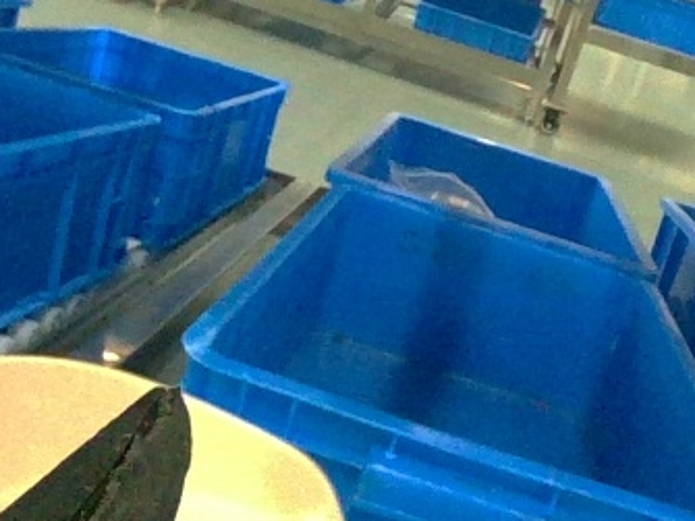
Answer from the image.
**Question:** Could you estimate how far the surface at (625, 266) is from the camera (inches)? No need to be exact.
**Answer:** 31 in.

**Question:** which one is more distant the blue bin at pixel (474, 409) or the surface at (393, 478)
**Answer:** The blue bin at pixel (474, 409).

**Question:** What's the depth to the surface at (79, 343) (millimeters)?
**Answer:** 765 mm.

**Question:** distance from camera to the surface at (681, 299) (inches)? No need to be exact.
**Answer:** 40 in.

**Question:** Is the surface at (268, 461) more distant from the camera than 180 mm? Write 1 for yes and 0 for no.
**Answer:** 1

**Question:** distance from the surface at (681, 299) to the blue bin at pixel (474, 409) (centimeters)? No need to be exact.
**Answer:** 38 cm.

